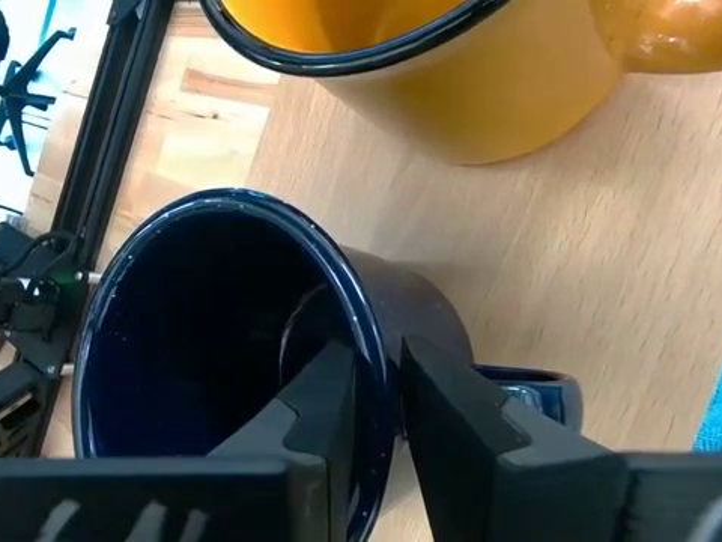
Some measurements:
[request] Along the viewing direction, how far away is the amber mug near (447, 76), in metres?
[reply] I'd say 0.108 m.
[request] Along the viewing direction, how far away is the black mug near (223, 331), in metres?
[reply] I'd say 0.156 m.
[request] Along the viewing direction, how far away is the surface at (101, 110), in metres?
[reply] I'd say 0.544 m.
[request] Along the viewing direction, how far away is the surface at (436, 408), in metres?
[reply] I'd say 0.081 m.
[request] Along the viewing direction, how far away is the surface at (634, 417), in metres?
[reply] I'd say 0.153 m.
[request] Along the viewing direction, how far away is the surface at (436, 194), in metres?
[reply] I'd say 0.191 m.
